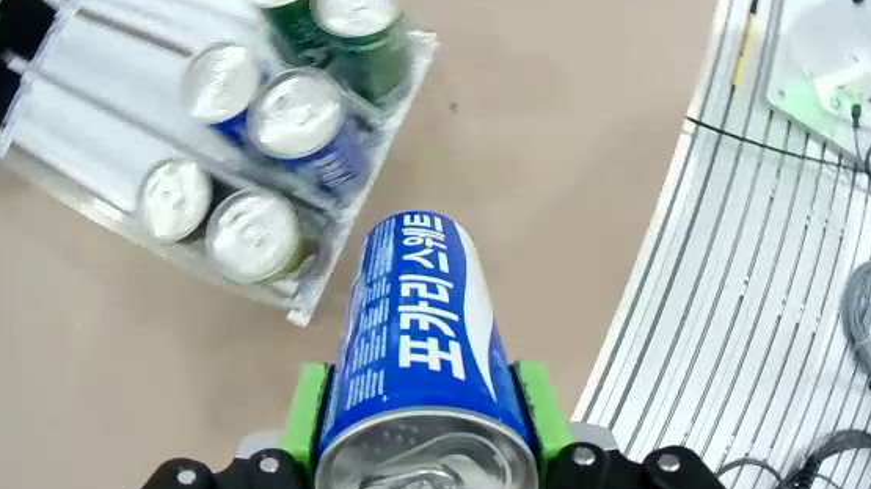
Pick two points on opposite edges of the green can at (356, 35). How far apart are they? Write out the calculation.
Real size ≈ 4.7 cm
Opposite edges: (329, 41), (405, 26)
Size in pixels = √((405 - 329)² + (41 - 26)²) = 77 px
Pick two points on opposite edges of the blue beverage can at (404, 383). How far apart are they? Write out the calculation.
Real size ≈ 4.2 cm
Opposite edges: (331, 383), (513, 383)
Size in pixels = 513 - 331 = 182 px
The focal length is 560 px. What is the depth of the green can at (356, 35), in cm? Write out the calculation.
Distance = focal length · real size / size in pixels = 560 · 4.7 / 77 = 34.2 cm
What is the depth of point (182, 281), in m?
0.434
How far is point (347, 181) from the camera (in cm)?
38.5
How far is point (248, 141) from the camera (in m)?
0.340
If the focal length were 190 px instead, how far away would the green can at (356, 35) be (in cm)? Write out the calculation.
Distance = focal length · real size / size in pixels = 190 · 4.7 / 77 = 11.6 cm
